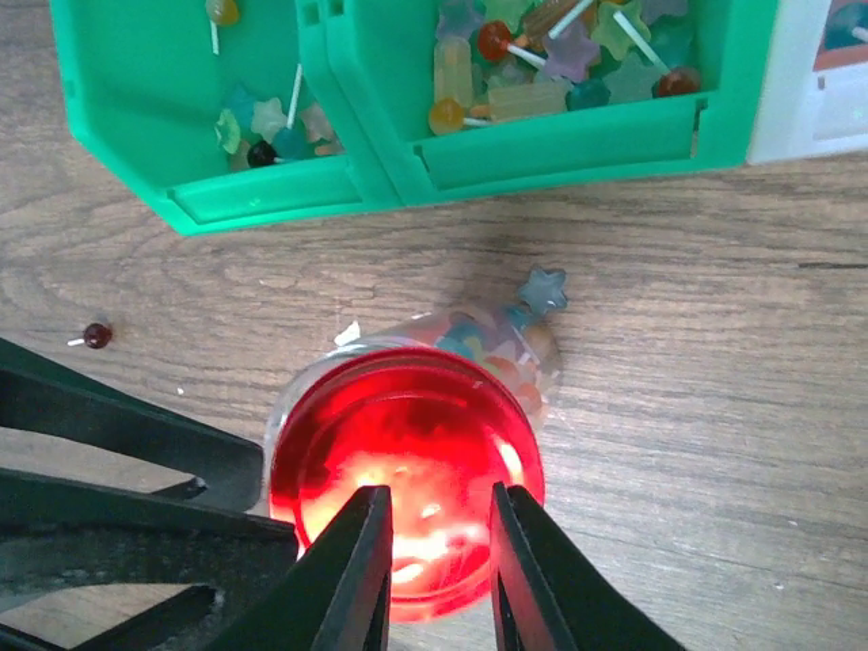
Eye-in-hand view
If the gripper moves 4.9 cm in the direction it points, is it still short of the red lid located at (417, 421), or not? no
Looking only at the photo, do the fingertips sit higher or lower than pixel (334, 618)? higher
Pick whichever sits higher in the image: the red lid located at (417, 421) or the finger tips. the red lid located at (417, 421)
